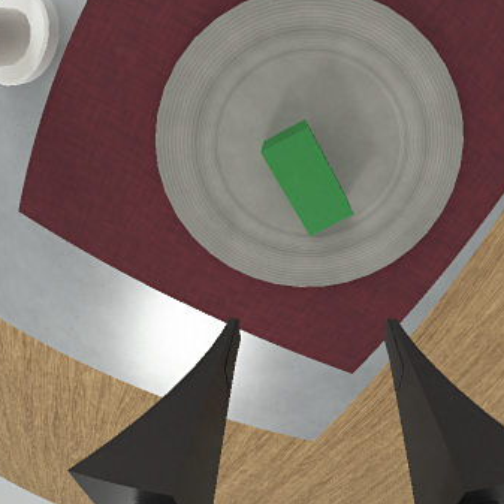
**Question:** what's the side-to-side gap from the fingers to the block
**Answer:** Maybe 3 mm left.

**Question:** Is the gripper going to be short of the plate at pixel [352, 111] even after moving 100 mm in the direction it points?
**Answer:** Yes.

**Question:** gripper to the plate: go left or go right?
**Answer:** Hmm, right.

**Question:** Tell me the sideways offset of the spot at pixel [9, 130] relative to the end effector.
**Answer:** I'd say 296 mm left.

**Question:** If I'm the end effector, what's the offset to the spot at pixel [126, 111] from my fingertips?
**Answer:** The fingertips need to go 158 mm left, 80 mm up and 178 mm forward.

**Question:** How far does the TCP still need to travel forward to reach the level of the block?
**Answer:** Estimated 146 mm.

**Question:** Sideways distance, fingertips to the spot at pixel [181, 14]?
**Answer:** Estimate: 103 mm left.

